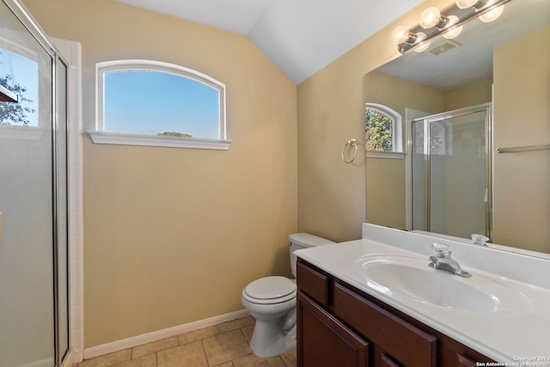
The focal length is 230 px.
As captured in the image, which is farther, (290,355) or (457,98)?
(290,355)

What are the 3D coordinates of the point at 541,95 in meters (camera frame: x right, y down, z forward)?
(1.01, -0.33, 0.88)

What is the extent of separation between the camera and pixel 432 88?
4.10 ft

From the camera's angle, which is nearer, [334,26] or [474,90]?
[474,90]

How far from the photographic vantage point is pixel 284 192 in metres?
2.33

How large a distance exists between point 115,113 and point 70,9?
2.30ft

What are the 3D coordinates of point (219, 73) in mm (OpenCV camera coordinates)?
(-486, -964, 2037)

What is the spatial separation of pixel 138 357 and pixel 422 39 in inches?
107

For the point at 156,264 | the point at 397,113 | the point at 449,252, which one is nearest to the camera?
the point at 449,252

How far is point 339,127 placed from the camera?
182cm

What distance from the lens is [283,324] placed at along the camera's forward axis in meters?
1.81

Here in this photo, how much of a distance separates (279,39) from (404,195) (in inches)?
62.7

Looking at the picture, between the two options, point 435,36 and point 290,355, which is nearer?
point 435,36

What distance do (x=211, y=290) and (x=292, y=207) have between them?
1057 millimetres

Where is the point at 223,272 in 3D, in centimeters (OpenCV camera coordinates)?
(-46, 78, 206)

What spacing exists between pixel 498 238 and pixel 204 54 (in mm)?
2278

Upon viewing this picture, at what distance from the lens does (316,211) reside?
2105mm

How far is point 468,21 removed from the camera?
3.54 ft

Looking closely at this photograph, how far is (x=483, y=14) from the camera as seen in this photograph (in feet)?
3.39

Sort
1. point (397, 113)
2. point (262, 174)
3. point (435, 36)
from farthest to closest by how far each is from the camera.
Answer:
point (262, 174)
point (397, 113)
point (435, 36)

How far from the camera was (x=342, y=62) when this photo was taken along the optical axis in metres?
1.77

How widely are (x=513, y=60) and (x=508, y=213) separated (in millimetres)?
635

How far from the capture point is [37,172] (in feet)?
4.53
